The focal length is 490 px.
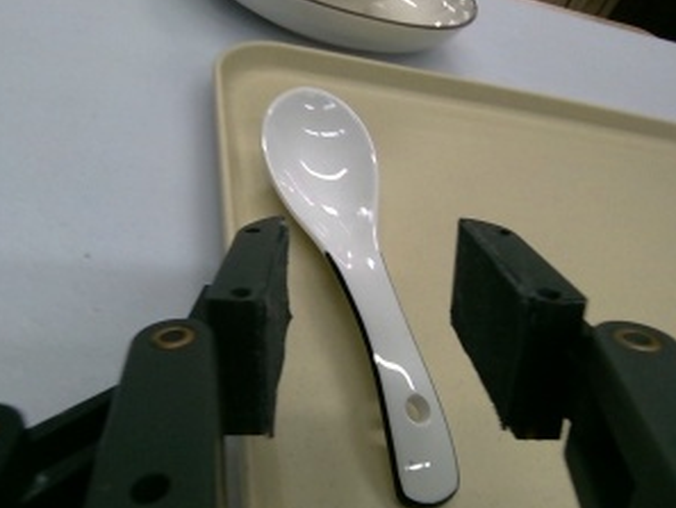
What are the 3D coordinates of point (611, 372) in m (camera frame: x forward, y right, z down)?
(0.064, 0.035, 0.015)

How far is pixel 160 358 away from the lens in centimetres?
6.5

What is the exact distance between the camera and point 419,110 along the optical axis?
0.241 metres

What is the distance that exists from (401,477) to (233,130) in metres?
0.133

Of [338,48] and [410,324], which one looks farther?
[338,48]

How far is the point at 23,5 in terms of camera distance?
20.9 cm

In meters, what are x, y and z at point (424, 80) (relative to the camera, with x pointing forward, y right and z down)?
(0.247, 0.043, -0.087)

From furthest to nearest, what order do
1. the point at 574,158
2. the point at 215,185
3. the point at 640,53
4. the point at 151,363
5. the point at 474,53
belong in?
the point at 640,53
the point at 474,53
the point at 574,158
the point at 215,185
the point at 151,363

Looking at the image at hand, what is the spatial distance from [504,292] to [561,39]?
1.340 feet

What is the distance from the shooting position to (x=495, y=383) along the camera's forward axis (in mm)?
85

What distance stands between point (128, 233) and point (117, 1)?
0.515 feet

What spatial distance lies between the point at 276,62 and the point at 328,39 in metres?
0.043

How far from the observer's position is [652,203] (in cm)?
25.2

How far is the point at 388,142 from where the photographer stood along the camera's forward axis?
0.214 metres

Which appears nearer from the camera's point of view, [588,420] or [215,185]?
[588,420]

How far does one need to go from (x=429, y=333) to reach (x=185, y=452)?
0.110 meters

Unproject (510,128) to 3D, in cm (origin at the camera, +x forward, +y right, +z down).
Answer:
(25.9, 9.0, -6.5)

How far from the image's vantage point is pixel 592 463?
6.9 centimetres

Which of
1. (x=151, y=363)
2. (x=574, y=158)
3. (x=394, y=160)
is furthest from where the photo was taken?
(x=574, y=158)

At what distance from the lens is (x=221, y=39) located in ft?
0.785

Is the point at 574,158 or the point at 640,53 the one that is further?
the point at 640,53

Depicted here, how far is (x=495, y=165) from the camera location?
0.230 metres

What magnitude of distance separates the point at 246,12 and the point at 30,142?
0.156 meters
